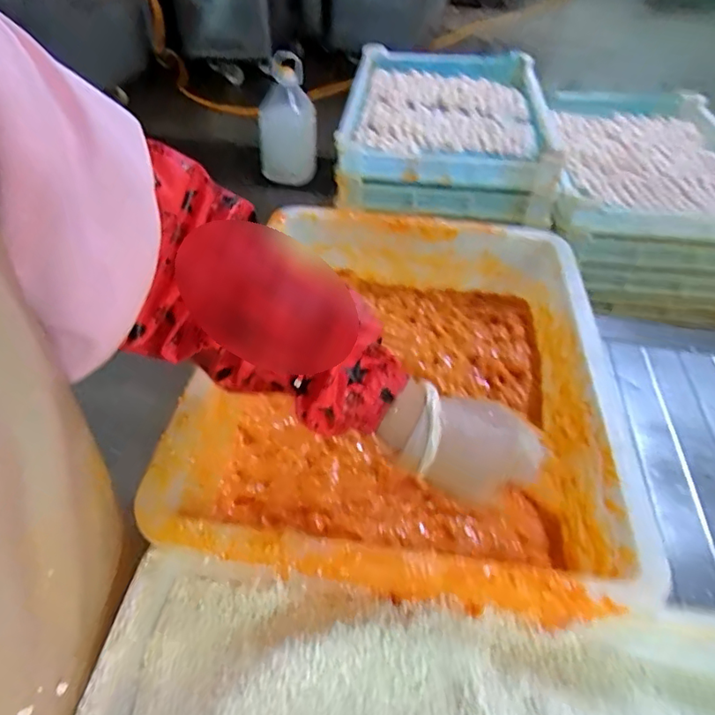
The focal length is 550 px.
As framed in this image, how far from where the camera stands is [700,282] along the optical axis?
1.02 metres

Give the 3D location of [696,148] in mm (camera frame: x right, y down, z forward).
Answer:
(709, -438, 1187)

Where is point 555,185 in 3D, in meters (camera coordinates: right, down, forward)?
(0.336, -0.292, 0.952)

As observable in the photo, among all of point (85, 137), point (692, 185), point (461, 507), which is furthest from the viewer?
point (692, 185)

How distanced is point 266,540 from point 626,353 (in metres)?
0.62

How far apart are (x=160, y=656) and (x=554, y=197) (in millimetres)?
901

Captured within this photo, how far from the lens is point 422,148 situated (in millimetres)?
1007

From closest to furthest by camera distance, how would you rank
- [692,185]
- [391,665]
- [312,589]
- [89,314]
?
[89,314], [391,665], [312,589], [692,185]

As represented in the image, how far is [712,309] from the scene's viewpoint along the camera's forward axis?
1051 millimetres

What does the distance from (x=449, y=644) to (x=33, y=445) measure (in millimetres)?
285

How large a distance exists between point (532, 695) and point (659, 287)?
892 mm

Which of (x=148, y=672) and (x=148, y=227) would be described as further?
(x=148, y=672)

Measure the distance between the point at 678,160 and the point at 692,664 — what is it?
1.10 metres

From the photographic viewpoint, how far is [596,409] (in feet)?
1.68

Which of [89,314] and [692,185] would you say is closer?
[89,314]

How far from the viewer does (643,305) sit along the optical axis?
105.8 centimetres

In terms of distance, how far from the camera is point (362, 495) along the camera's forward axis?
1.683 feet

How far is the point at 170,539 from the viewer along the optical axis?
1.226 ft

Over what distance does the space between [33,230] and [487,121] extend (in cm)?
104.2

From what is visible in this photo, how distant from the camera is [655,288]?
40.90 inches

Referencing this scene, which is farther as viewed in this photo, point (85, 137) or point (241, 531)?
point (241, 531)

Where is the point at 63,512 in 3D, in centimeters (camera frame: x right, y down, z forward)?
(-16.2, 8.6, 29.3)

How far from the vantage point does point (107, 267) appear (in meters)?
0.29
